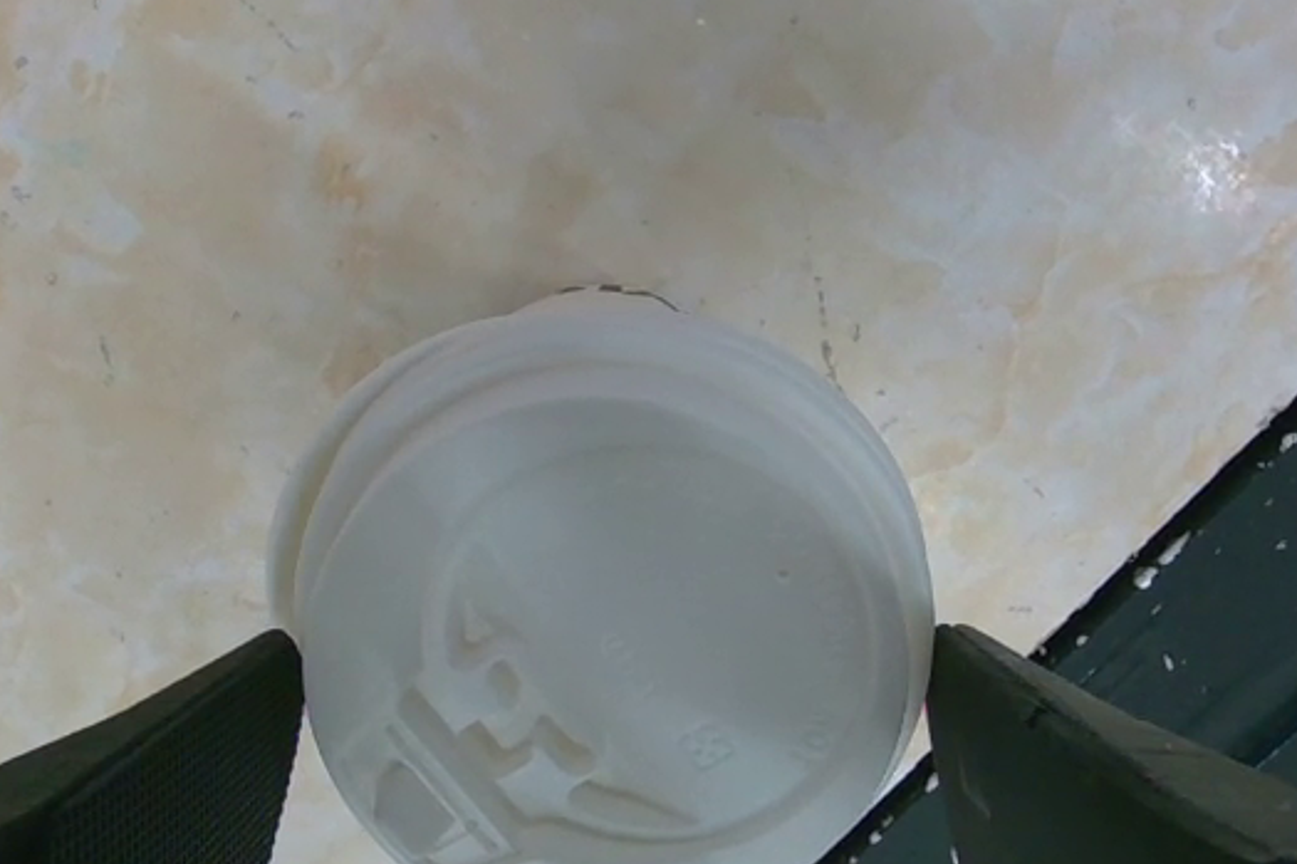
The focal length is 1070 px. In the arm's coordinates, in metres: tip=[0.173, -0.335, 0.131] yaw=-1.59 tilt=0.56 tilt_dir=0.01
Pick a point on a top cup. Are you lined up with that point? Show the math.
Top cup: pixel (600, 578)
Where the gripper would land: (614, 654)
Gap right in the picture ≈ -0.001 m
Gap up in the picture ≈ 0.018 m
Picture right, in the arm's axes = (cos(yaw), sin(yaw)) = (cos(-1.59), sin(-1.59)) = (-0.019, -1.000)
Picture up, in the arm's axes = (-sin(yaw), cos(yaw)) = (1.000, -0.019)
Move = gap right × picture right + gap up × picture up = -0.001 × (-0.019, -1.000) + 0.018 × (1.000, -0.019) = (0.018, 0.001) m
New position = tip + move = (0.173, -0.335) + (0.018, 0.001) = (0.191, -0.334) m
Length of the move = √(0.018² + 0.001²) = 0.018 m
Lined up (within 0.02 m)? 0.018 < 0.02, so yes
